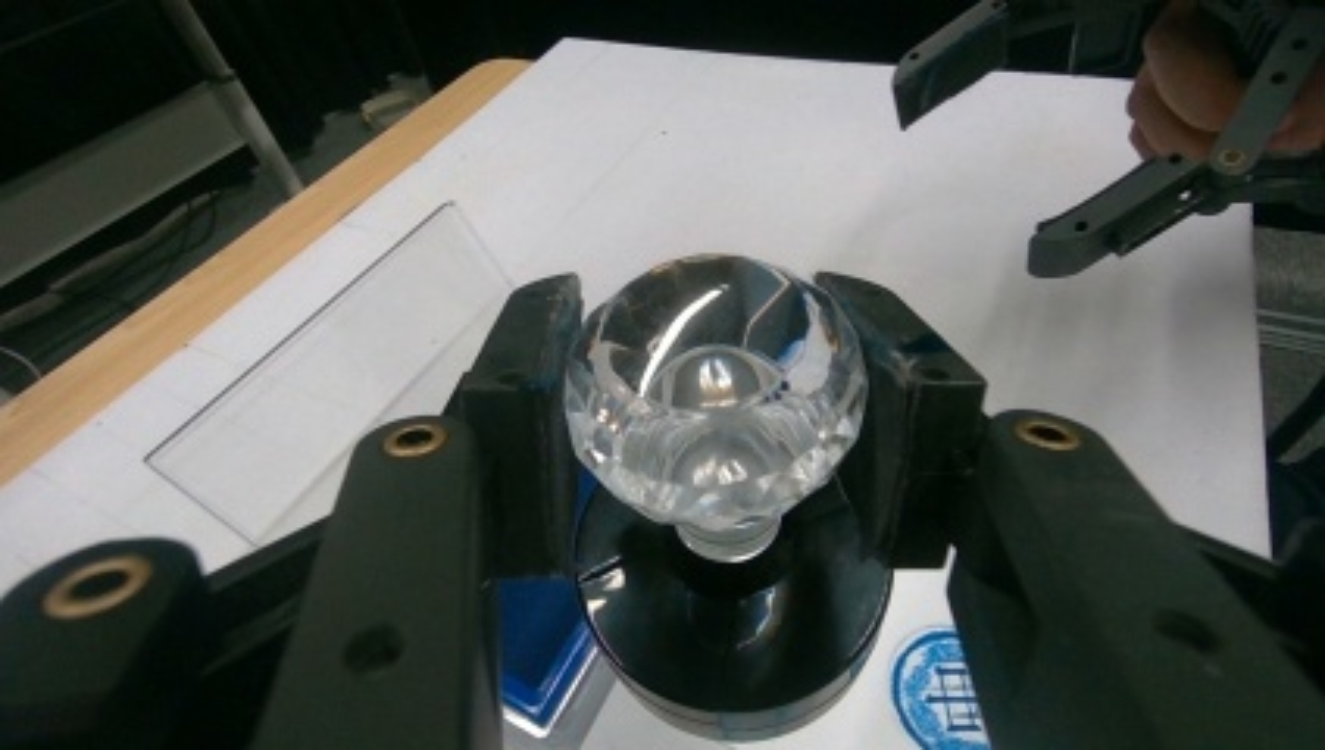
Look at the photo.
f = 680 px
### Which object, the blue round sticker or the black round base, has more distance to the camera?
I think the blue round sticker.

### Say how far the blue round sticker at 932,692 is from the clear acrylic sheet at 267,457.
I'd say 22.6 cm.

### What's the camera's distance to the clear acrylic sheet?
It's roughly 22.2 cm from the lens.

